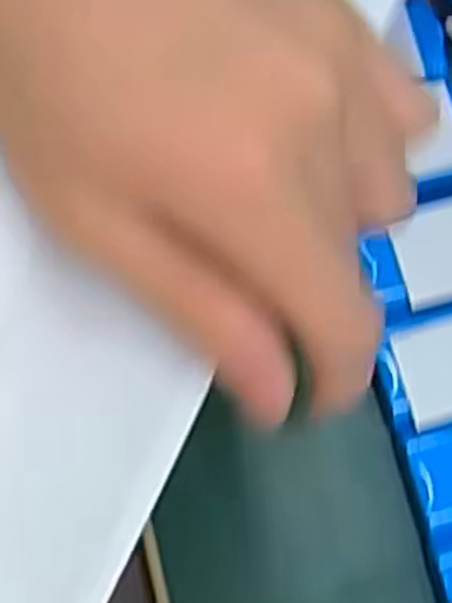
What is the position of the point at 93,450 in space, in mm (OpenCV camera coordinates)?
(-30, 33, 213)

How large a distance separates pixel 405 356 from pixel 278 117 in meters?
0.14

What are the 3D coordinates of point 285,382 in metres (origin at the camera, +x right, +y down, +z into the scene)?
(0.013, 0.018, 0.202)

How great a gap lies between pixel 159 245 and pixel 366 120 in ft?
0.19

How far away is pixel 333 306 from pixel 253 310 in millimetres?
18

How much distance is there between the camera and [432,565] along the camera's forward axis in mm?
299

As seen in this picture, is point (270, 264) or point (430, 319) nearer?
point (270, 264)

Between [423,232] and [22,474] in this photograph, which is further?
[423,232]

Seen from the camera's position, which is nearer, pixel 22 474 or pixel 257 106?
pixel 257 106

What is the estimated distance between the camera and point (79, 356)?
222mm

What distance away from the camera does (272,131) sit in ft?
0.60

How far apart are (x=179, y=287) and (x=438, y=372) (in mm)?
129

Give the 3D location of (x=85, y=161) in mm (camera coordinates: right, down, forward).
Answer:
(-31, -31, 197)

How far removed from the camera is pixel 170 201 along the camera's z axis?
193 millimetres

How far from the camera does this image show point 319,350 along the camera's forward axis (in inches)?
8.15

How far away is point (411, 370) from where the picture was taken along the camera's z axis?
0.987ft

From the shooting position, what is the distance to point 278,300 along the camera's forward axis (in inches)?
7.80

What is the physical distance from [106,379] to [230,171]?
63mm

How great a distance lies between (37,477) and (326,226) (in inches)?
3.47

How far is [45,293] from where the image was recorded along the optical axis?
229 mm

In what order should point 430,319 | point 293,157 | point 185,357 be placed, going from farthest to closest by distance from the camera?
point 430,319 > point 185,357 > point 293,157

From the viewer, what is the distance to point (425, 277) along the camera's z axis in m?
0.30

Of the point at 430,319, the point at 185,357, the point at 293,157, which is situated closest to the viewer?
the point at 293,157
